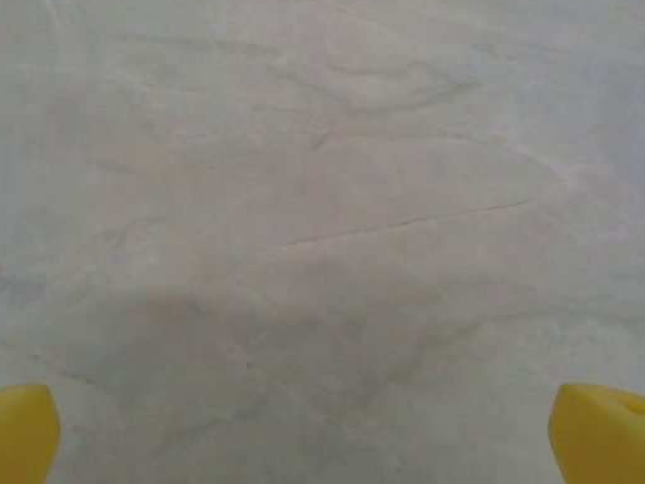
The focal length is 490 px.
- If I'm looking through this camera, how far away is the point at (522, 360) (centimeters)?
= 16.9
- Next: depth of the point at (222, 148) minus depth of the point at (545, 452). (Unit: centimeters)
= 5.1
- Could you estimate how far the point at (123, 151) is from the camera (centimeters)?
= 20.6
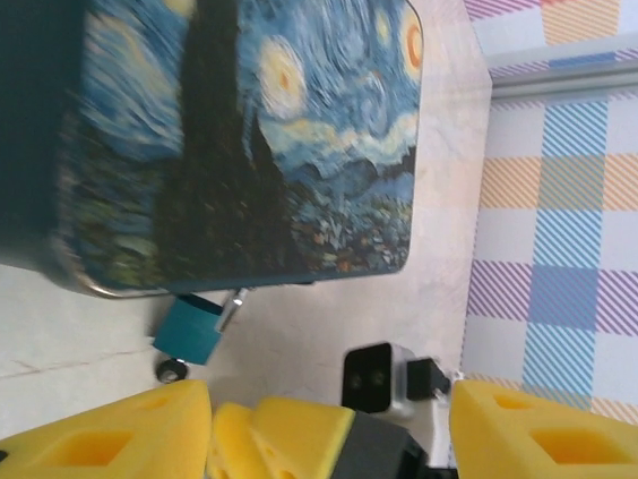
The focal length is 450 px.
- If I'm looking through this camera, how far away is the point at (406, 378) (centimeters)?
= 25.2
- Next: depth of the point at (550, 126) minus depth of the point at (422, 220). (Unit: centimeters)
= 25.1
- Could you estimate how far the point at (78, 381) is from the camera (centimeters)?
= 16.1
